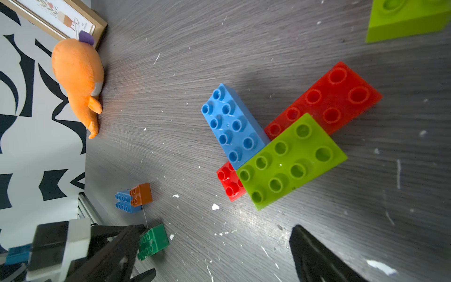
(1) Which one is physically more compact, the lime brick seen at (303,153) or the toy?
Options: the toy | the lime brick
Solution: the lime brick
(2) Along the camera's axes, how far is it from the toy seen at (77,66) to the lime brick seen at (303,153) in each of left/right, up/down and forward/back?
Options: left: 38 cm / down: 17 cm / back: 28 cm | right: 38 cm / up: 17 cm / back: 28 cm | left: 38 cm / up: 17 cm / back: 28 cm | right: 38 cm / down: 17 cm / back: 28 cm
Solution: right: 38 cm / down: 17 cm / back: 28 cm
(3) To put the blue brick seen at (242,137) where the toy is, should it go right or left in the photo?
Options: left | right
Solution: left
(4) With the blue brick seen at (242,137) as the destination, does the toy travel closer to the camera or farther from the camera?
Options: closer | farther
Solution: closer
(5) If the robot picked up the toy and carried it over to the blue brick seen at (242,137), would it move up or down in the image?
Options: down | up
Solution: down
